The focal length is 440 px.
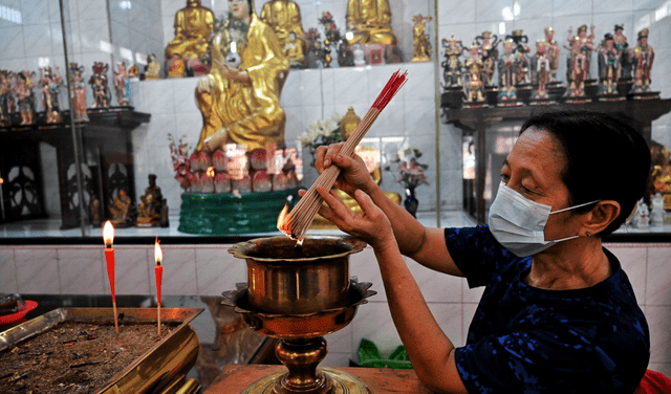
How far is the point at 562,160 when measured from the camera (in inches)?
35.9

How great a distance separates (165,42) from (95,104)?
2.32 ft

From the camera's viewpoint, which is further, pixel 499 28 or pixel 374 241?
pixel 499 28

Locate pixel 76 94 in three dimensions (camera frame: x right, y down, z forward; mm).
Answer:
(-1928, -760, 3285)

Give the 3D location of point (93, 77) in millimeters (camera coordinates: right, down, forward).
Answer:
(-1831, -909, 3350)

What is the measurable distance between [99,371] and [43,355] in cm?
18

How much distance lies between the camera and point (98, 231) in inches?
124

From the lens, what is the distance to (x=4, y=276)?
3.07 m

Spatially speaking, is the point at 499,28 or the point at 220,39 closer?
the point at 499,28

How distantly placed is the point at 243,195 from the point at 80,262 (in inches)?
45.9

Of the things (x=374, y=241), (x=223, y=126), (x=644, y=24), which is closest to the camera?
(x=374, y=241)

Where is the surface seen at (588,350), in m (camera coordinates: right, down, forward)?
(0.46, 0.28, 0.80)

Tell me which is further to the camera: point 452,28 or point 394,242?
point 452,28

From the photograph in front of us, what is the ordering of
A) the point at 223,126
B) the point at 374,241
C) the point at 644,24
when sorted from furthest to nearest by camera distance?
the point at 223,126 → the point at 644,24 → the point at 374,241

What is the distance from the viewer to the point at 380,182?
10.1 feet

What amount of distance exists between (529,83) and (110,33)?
3.06 metres

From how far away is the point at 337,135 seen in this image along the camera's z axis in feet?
10.2

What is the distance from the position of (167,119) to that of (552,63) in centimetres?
271

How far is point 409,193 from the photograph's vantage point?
3.01m

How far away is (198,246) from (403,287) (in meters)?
2.17

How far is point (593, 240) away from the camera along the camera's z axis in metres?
0.99

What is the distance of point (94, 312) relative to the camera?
3.66 ft

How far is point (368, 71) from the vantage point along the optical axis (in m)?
3.10
